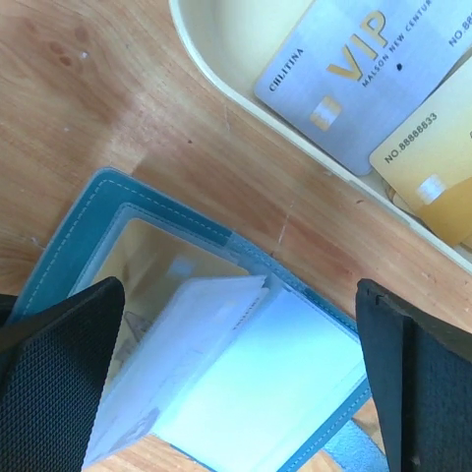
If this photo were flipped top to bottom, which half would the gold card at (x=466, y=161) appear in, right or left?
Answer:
Right.
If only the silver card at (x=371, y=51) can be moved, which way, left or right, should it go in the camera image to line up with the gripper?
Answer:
Left.
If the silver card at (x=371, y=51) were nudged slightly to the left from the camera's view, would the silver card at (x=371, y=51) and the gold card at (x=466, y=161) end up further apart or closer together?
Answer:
Further apart.
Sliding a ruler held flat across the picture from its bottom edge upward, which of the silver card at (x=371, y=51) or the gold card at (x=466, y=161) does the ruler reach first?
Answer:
The gold card.
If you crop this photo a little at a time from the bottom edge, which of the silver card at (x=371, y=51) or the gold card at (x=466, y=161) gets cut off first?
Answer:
The gold card.
